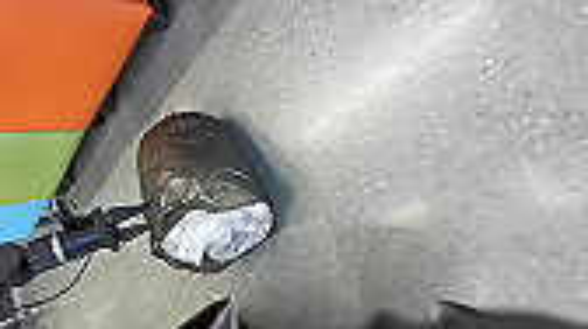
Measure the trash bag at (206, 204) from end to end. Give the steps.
Real size ≈ 36.5 cm
Opposite edges: (192, 114), (217, 270)
Apparent size = √((217 − 192)² + (270 − 114)²) = 158 px
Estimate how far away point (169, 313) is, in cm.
105.8
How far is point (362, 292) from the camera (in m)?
0.59
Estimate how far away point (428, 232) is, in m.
0.50
